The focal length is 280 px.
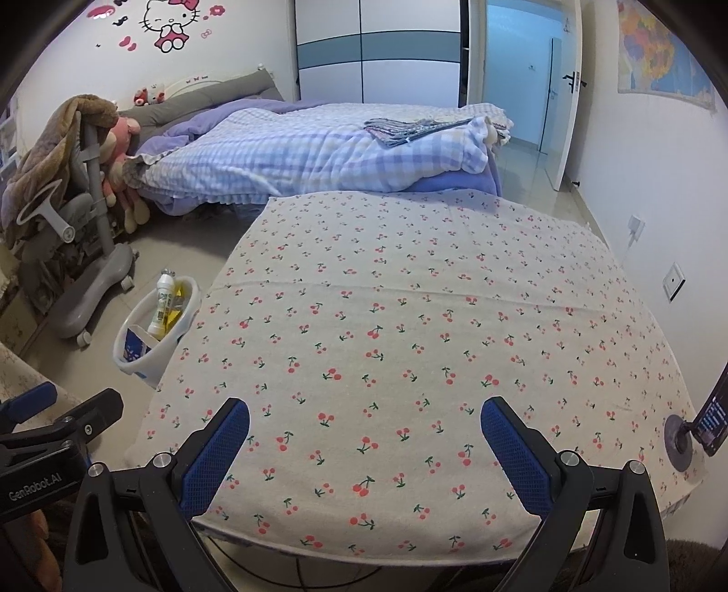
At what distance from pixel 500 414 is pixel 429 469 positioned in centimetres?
13.5

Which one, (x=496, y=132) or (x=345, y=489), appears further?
(x=496, y=132)

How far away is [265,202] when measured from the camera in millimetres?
757

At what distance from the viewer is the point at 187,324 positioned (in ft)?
1.044

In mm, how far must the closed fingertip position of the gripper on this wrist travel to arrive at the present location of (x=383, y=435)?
109

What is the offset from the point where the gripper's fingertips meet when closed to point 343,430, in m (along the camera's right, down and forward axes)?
(-0.021, 0.056, 0.096)

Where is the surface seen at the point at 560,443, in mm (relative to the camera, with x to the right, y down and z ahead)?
(183, 116, 200)

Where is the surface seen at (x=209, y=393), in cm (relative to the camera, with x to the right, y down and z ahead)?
(-16.0, 7.3, 24.7)

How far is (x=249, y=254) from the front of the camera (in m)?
0.427

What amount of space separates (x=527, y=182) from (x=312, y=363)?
2174mm

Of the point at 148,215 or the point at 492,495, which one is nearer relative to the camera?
the point at 492,495

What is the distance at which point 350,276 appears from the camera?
0.363 meters

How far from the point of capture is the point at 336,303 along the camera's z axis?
32.8cm

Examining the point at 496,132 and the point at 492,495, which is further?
the point at 496,132

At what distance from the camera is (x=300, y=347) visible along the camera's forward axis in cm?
28.6

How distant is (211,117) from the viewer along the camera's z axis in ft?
3.613

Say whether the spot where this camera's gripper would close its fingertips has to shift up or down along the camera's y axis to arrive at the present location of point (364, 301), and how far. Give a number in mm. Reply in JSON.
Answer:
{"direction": "up", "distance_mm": 60}

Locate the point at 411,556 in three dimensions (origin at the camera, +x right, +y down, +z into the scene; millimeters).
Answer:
(33, 175, 153)

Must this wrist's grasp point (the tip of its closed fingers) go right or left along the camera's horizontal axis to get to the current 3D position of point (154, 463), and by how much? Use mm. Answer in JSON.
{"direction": "left", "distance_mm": 64}

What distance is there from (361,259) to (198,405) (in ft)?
0.911

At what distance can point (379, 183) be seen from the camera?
528 mm

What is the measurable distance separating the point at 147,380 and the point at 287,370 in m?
0.252

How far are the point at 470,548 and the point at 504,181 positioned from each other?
2079 mm

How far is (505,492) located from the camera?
0.174 meters

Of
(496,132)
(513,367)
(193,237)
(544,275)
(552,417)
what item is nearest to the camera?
(552,417)

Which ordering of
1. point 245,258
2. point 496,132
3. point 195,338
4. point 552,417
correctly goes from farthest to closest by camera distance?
point 496,132
point 245,258
point 195,338
point 552,417

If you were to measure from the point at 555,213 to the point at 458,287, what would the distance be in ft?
5.127
